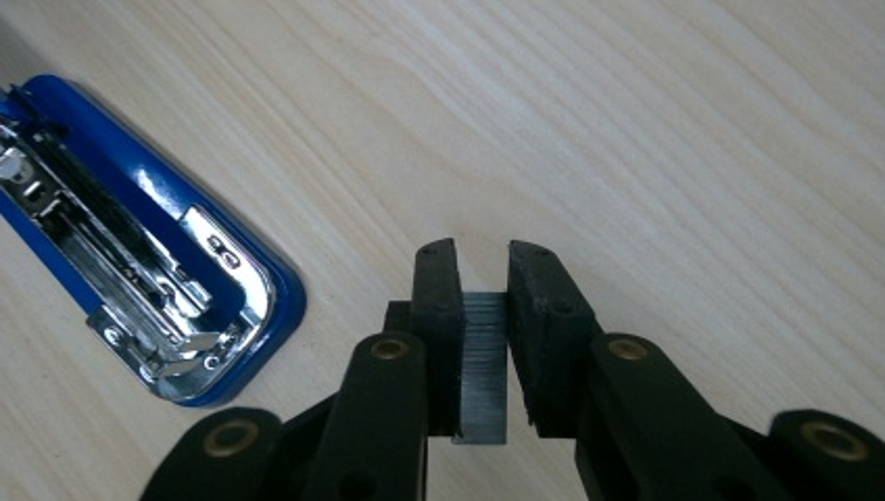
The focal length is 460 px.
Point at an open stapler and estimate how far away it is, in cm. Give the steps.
Position in the image: (145, 282)
Edge pixels: (72, 293), (182, 174)
Span in the image = sqrt((182 - 72)^2 + (293 - 174)^2) = 162 px
Actual span: about 5.4 cm
Depth = focal length * actual span / span in the image = 460 * 5.4 / 162 = 15.3 cm
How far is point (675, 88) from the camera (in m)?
0.159
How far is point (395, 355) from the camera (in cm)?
7.1
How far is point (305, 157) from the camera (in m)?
0.166
